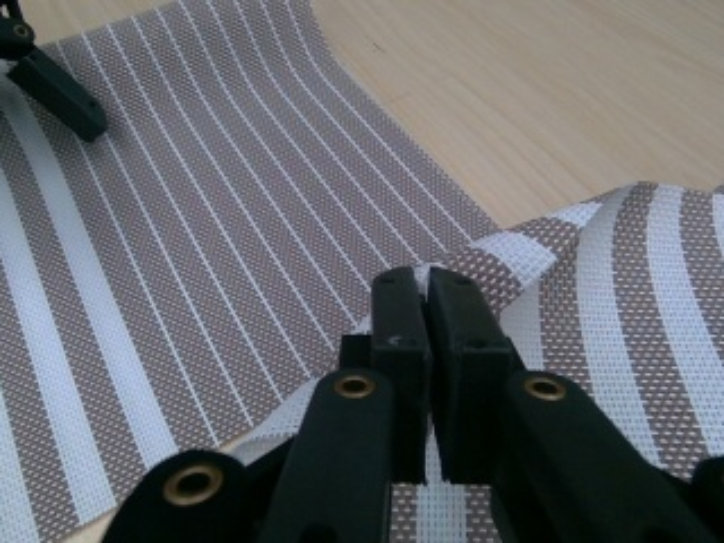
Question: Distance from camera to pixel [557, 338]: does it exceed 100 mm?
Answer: yes

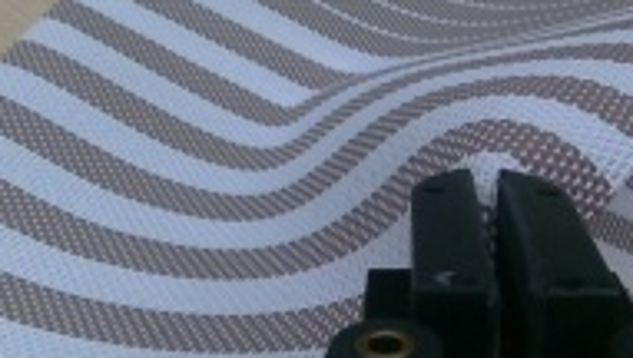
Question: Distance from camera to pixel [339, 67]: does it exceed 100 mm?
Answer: yes

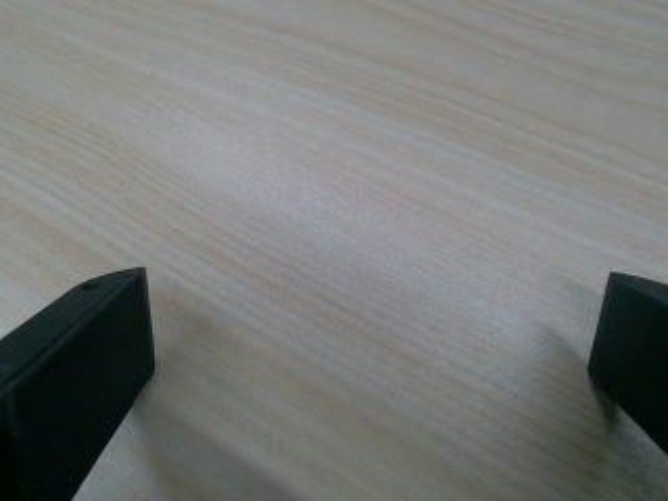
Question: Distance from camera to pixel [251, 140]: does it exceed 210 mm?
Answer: no

